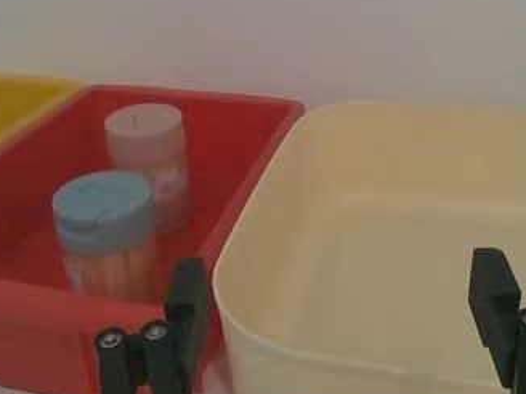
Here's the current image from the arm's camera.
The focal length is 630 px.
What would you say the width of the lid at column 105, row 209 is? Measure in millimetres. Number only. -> 46
